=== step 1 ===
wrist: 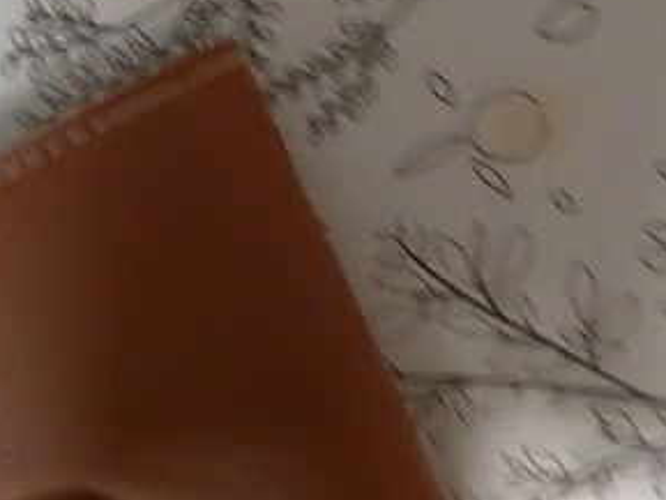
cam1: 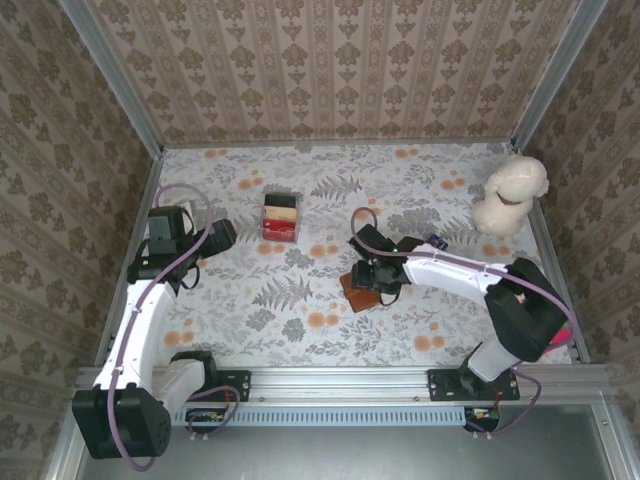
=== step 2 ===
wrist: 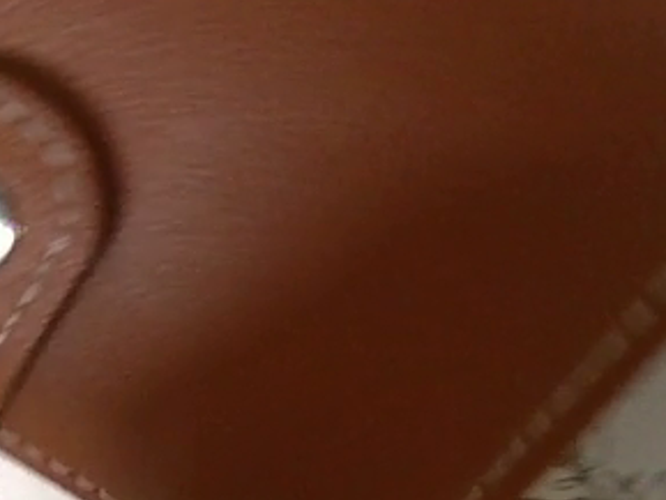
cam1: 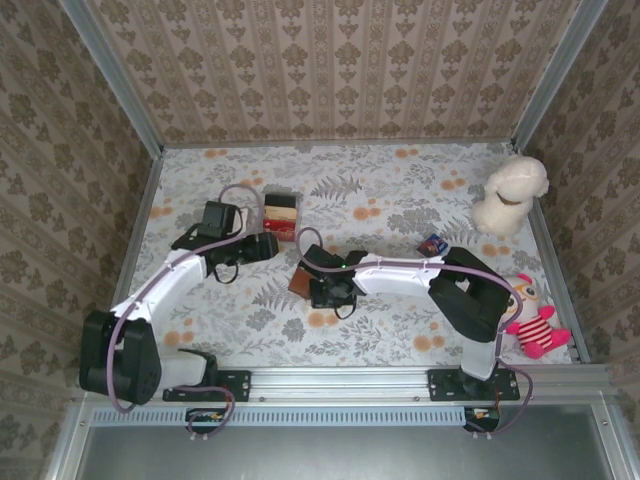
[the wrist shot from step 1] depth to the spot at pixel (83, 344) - 10.4 cm
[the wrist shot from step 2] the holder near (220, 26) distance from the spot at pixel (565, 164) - 2.8 cm
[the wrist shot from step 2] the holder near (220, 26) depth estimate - 6.8 cm
